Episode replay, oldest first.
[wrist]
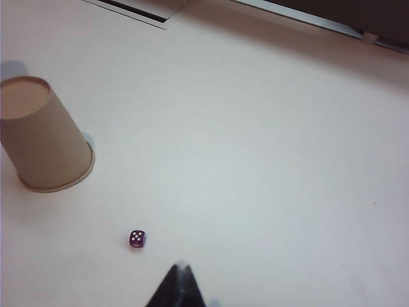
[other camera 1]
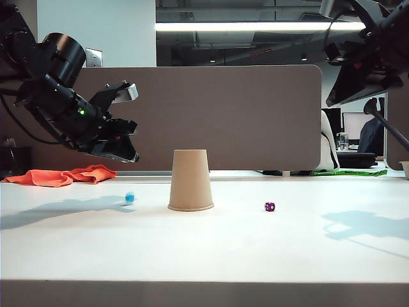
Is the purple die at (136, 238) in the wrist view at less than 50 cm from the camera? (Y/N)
Y
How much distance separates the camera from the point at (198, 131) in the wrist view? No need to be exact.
35 cm
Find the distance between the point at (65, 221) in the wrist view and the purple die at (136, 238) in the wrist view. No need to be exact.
7 cm
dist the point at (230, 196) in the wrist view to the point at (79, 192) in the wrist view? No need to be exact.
15 cm
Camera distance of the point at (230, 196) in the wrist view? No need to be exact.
30 cm
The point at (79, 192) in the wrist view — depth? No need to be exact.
30 cm
